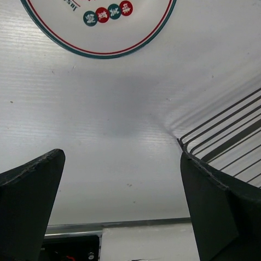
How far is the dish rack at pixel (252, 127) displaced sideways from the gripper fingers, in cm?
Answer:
right 21.7 centimeters
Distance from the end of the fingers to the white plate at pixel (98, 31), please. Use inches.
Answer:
7.0 inches
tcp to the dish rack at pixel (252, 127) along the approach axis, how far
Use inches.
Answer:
6.3 inches
